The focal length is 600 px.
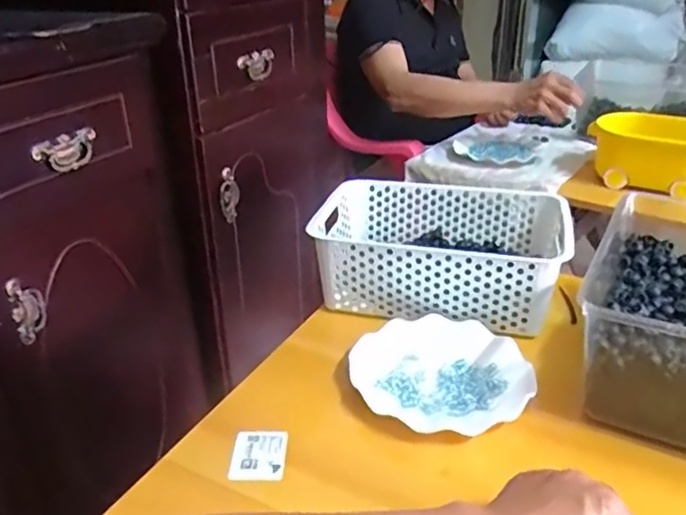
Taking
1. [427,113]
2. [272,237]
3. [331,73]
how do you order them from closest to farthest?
[272,237], [427,113], [331,73]

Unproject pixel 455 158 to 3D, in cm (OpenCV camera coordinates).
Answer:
(23.4, -20.7, 126.8)

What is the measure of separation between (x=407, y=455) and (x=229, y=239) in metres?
0.561

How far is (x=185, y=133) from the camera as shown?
914mm

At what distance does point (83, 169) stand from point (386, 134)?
1076 mm

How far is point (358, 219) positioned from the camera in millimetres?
887

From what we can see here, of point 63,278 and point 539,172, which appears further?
point 539,172

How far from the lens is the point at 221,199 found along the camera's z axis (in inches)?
37.82

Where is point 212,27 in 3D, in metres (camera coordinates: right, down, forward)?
(-0.191, -0.337, 0.879)

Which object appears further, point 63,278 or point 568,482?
point 63,278

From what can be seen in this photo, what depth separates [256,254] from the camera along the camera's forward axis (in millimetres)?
1102

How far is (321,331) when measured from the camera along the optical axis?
2.423ft

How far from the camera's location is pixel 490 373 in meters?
0.658

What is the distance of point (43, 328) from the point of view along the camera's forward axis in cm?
77.5

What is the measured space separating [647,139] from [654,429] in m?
0.668

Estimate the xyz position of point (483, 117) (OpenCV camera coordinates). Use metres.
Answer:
(0.346, -0.343, 1.493)

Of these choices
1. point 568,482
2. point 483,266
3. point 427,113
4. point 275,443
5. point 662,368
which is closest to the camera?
point 568,482

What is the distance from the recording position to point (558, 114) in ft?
4.060

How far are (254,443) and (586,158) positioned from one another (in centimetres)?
96.2

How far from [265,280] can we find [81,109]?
48.3cm

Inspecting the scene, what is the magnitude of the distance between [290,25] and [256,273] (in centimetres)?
44.4

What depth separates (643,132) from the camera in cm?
109.7
